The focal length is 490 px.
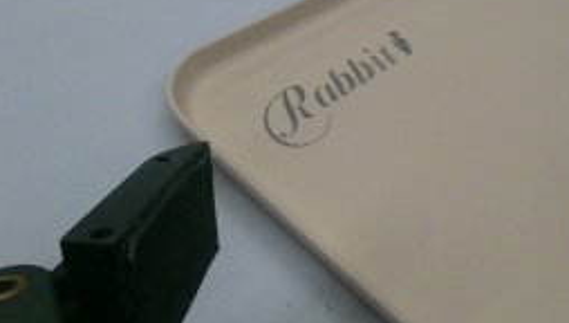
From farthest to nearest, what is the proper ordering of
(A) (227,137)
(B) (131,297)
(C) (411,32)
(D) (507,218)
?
(C) (411,32) > (A) (227,137) > (D) (507,218) > (B) (131,297)

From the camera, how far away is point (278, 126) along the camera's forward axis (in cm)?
21.8

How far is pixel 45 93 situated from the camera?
23.0cm

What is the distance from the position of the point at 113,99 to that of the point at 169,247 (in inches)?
6.33

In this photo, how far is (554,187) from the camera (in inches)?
7.86

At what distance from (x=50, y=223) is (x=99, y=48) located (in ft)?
0.330

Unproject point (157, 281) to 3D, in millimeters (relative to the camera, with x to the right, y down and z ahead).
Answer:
(-20, 19, 80)

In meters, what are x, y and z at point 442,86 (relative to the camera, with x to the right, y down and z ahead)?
(0.081, -0.038, 0.239)

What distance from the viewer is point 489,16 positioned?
11.05 inches

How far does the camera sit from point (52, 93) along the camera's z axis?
0.754ft

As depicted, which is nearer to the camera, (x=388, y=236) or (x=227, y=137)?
(x=388, y=236)

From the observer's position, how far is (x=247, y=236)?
184 mm

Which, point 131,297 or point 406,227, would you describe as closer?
point 131,297

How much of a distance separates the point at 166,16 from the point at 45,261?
145 millimetres

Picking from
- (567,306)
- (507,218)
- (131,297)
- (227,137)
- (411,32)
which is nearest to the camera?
(131,297)

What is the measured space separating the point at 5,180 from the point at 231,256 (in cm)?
9.3

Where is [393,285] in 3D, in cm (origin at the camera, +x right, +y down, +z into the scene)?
(3.9, 4.5, 17.1)

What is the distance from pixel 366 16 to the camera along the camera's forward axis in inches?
10.77

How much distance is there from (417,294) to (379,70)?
0.396ft

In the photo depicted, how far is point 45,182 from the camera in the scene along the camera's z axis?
19.9 centimetres

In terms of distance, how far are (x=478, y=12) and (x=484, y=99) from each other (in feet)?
0.263

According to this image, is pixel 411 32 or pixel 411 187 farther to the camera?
pixel 411 32

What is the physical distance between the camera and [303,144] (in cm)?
21.2
